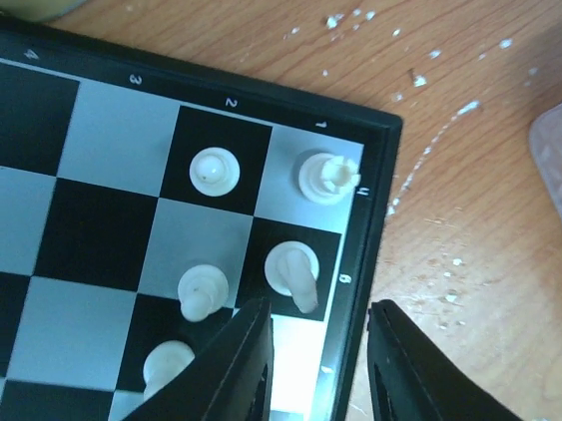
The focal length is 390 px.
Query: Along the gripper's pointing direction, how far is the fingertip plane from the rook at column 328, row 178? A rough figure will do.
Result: 3 centimeters from the fingertips.
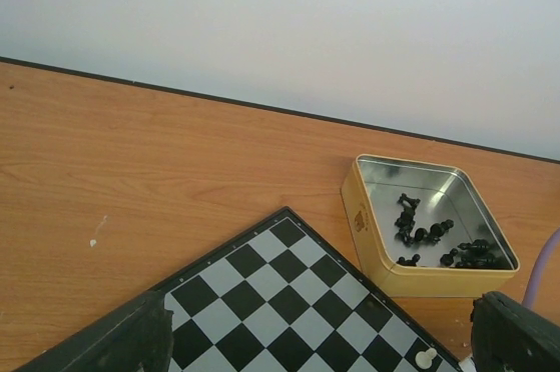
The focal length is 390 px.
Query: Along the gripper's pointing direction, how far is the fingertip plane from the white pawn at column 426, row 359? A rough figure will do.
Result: 20 centimeters from the fingertips.
